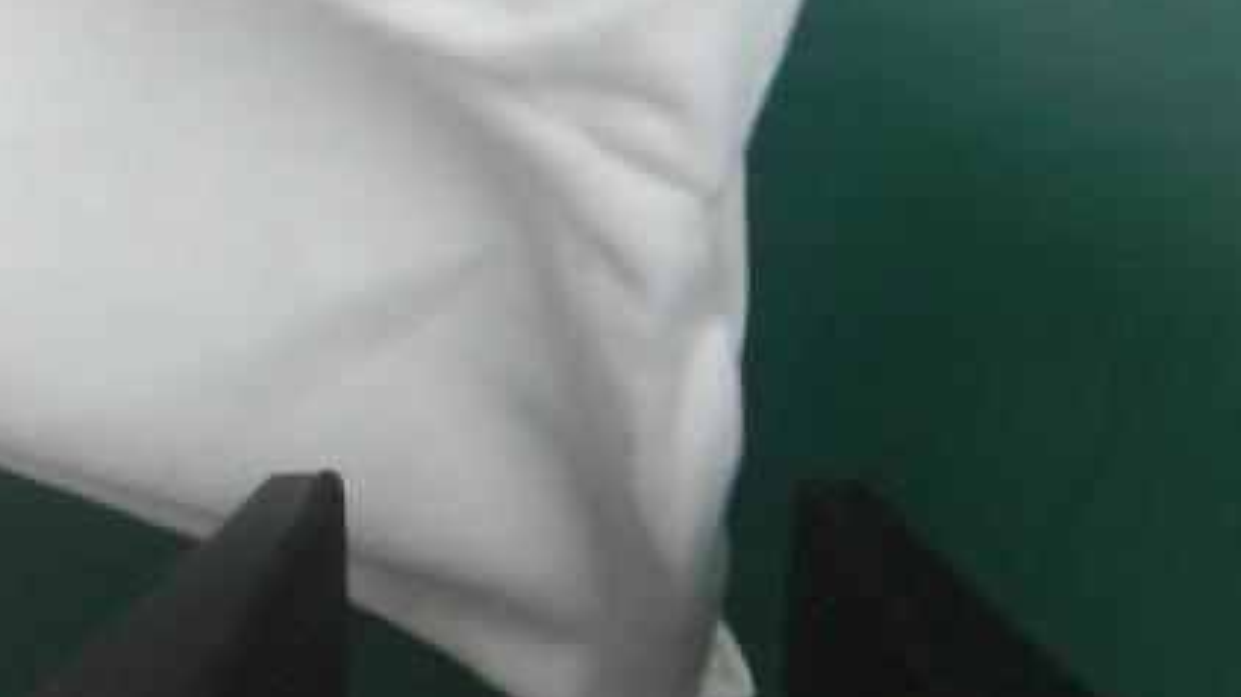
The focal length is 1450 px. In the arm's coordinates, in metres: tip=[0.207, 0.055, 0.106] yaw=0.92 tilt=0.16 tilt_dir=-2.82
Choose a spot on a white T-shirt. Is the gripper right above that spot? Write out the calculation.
White T-shirt: pixel (204, 4)
Going straight down, the gripper lands at: (588, 482)
Error right in the image ≈ -0.040 m
Error up in the image ≈ 0.044 m
Image right, in the arm's axes = (cos(yaw), sin(yaw)) = (cos(0.92), sin(0.92)) = (0.606, 0.796)
Image up, in the arm's axes = (-sin(yaw), cos(yaw)) = (-0.796, 0.606)
Move = error right × image right + error up × image up = -0.040 × (0.606, 0.796) + 0.044 × (-0.796, 0.606) = (-0.059, -0.005) m
Goal = tip + move = (0.207, 0.055) + (-0.059, -0.005) = (0.148, 0.050) m
Length of the move = √((-0.059)² + (-0.005)²) = 0.059 m
Lined up (within 0.02 m)? 0.059 ≥ 0.02, so no
